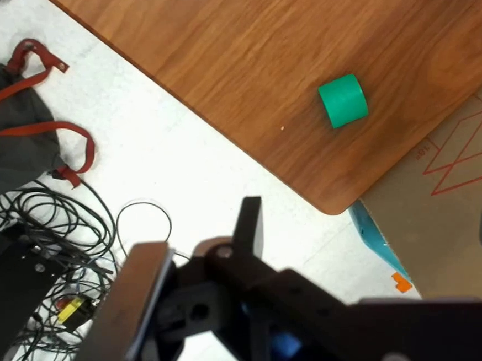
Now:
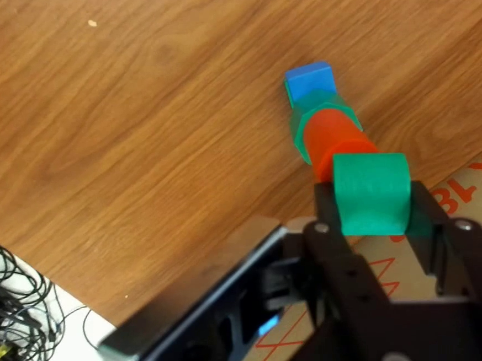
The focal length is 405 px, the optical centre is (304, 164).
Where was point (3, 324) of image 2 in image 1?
[74, 277]
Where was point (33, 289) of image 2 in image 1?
[98, 239]
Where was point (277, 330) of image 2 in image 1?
[451, 149]
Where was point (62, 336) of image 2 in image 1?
hidden
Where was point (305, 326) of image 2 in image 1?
out of view
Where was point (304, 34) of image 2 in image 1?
out of view
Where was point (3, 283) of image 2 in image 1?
[68, 237]
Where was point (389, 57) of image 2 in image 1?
out of view
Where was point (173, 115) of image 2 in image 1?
out of view
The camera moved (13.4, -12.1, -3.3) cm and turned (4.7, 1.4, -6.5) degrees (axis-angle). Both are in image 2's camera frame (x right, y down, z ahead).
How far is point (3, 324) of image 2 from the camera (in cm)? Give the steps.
Match in image 1: (74, 277)
Lens distortion: small
Without the rotation = (74, 277) rotated by (-4.7, -1.4, 6.5) degrees = (41, 287)
Parallax in x = 41 - 3 = 38 px
Pixels from centre = 41 - 304 = -263 px
Depth = (focal length * move right - pixels from centre * move ahead) / parallax = (405 * 13.4 - (-263) * (-3.3)) / 38 = (5427 - 867.9) / 38 = 4559.1 / 38 = 120.0 cm
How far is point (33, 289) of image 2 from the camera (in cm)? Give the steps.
Match in image 1: (98, 239)
Lens distortion: small
Without the rotation = (98, 239) rotated by (-4.7, -1.4, 6.5) degrees = (73, 250)
Parallax in x = 73 - 33 = 40 px
Pixels from centre = 73 - 304 = -231 px
Depth = (focal length * move right - pixels from centre * move ahead) / parallax = (405 * 13.4 - (-231) * (-3.3)) / 40 = (5427 - 762.3) / 40 = 4664.7 / 40 = 116.6 cm
